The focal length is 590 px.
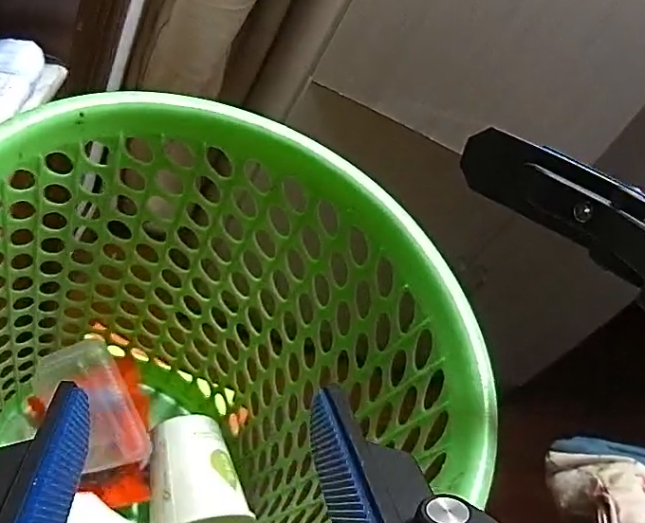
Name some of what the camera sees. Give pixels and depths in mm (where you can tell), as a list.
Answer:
- white paper cup (195, 473): 360 mm
- green mesh basket (422, 291)

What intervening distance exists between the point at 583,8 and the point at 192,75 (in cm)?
48.7

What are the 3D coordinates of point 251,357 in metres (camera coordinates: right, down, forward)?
(-0.048, 0.067, 0.403)

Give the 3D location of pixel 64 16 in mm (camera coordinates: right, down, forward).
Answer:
(-162, -161, 328)

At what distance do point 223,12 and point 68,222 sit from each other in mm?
441

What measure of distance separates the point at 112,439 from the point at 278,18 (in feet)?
2.158

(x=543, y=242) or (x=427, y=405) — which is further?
(x=543, y=242)

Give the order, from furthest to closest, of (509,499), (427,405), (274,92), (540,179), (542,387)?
(542,387) > (509,499) > (274,92) > (427,405) > (540,179)

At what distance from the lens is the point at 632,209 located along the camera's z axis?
12.6cm

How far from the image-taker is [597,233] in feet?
0.430

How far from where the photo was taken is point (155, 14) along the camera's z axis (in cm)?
69.2

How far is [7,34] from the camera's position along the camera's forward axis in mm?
331

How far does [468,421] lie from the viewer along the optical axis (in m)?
0.262

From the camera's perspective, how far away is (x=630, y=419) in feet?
4.263

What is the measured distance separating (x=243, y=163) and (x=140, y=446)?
0.684ft

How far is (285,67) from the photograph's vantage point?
2.413 feet

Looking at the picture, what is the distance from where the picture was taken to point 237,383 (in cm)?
42.0

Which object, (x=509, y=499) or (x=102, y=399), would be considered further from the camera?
(x=509, y=499)
